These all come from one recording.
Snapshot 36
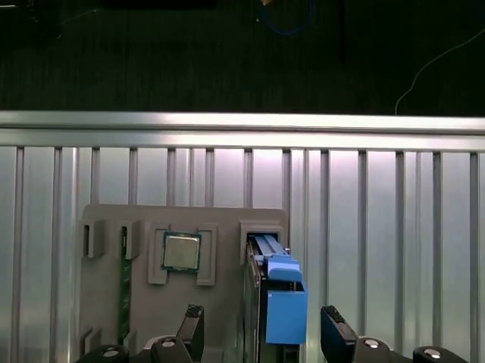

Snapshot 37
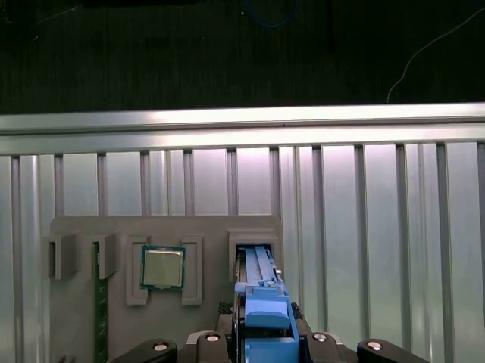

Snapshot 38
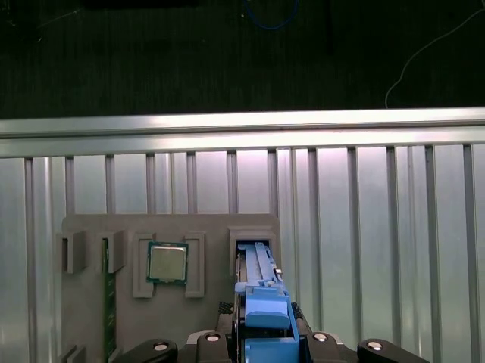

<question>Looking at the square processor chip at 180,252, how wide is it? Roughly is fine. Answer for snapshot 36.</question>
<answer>4 cm</answer>
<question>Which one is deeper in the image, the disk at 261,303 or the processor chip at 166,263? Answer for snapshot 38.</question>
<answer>the processor chip</answer>
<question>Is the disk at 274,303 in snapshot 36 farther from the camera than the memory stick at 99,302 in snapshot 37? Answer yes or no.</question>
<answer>no</answer>
